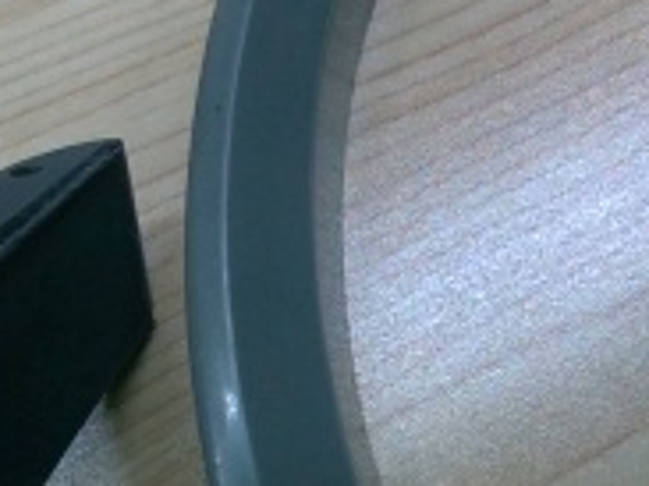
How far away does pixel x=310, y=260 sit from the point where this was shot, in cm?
Roughly 8.3 centimeters from the viewpoint.
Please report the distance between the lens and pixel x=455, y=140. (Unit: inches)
Its depth is about 4.1 inches.
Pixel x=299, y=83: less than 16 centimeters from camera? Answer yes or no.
yes
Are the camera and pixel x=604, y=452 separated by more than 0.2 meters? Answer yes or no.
no
